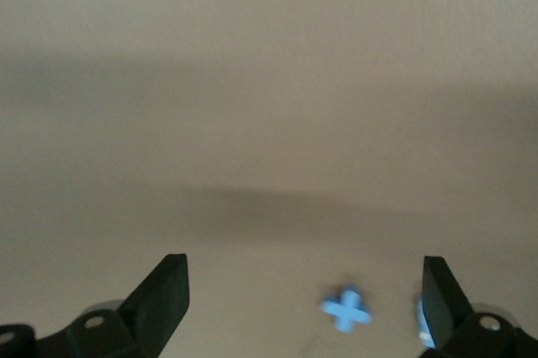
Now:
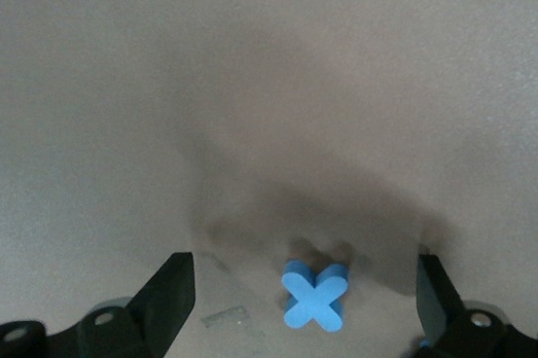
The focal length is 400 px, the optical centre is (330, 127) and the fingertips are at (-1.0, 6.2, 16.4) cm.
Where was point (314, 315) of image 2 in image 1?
[364, 330]
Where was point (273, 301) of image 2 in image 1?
[331, 326]
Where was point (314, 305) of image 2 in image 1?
[359, 323]
